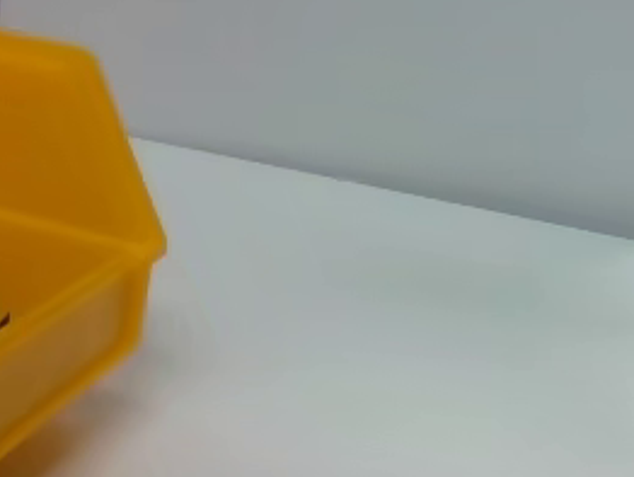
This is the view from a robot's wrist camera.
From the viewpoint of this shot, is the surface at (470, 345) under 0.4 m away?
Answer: No.
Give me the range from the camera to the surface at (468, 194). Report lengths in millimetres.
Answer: Around 818 mm.
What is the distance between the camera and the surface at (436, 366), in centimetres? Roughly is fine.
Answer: Around 58 cm.
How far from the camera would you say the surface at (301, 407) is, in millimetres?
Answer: Around 529 mm.
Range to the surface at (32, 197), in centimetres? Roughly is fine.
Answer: Around 49 cm.
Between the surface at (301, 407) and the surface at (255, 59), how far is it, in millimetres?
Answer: Around 330 mm.
